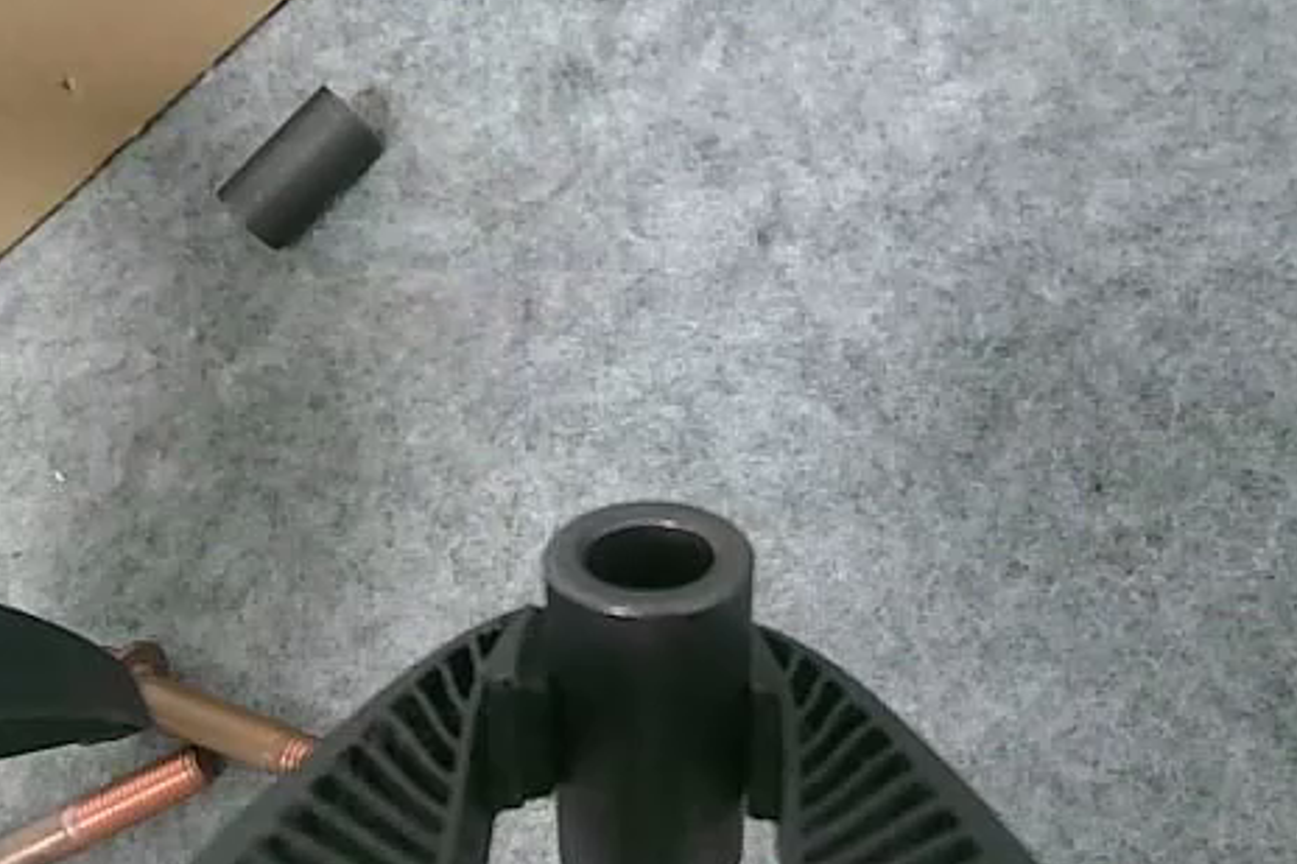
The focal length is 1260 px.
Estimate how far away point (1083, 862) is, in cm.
21.0
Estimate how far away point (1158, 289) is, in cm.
23.4
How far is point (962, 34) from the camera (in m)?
0.258
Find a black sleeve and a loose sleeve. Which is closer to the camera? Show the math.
Black sleeve: at (644, 731), depth ≈ 11.4 cm
Loose sleeve: at (297, 163), depth ≈ 27.5 cm
Compare the depths: 11.4 < 27.5
Closer to the camera: black sleeve
